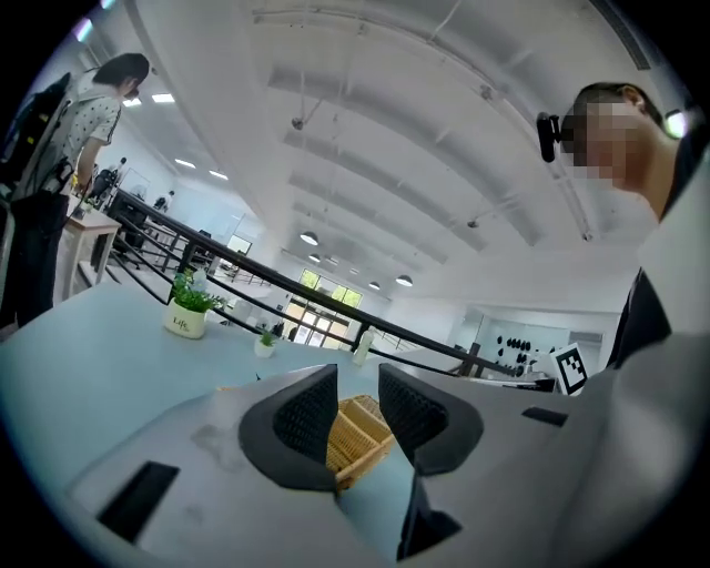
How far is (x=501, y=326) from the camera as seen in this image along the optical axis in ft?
13.26

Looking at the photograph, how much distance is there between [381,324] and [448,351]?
29.23 inches

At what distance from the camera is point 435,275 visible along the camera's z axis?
5.46m

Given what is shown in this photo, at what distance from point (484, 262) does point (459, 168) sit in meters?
2.74

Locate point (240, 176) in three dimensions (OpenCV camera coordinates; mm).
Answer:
(-2300, -2071, 2581)

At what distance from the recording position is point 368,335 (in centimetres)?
83.8

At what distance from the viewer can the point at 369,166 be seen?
121.07 inches

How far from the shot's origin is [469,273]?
4120 millimetres

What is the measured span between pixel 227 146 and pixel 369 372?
3626mm

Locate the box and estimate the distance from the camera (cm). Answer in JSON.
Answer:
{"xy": [361, 433], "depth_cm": 21.9}

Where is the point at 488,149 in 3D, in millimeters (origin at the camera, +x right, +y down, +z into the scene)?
(1796, -1836, 1591)

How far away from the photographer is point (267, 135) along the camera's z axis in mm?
2456

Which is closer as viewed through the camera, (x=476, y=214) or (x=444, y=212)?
(x=476, y=214)

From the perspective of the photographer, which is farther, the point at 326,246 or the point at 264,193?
the point at 326,246

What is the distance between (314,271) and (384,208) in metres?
3.76

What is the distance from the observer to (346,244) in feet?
20.73

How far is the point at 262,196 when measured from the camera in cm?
372.2

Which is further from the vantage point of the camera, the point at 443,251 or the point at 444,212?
the point at 443,251
